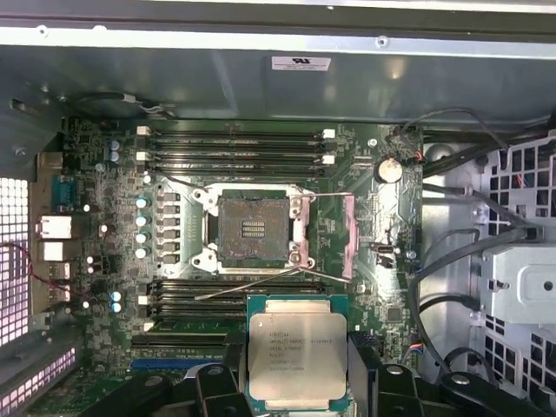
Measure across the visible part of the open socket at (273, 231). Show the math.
Real span: about 7.6 cm
Edges: (272, 274), (276, 185)
Span in pixels = sqrt((276 - 272)^2 + (274 - 185)^2) = 89 px
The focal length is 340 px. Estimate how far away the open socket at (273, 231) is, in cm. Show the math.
Depth = focal length * real span / span in pixels = 340 * 7.6 / 89 = 29.0 cm
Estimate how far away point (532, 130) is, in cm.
27.5
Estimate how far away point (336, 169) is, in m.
0.293
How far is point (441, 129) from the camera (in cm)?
30.6
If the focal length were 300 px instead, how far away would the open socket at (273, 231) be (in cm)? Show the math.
Depth = focal length * real span / span in pixels = 300 * 7.6 / 89 = 25.6 cm
